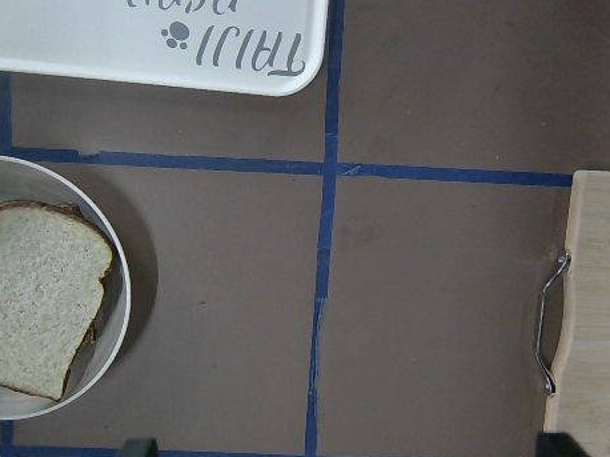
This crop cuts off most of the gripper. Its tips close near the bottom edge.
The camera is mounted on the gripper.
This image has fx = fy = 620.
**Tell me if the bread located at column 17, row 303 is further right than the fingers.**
nope

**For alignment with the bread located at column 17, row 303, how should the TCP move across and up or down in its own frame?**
Go 8.3 inches to the left and 1.1 inches down.

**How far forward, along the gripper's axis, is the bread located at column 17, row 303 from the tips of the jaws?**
11.0 inches more.

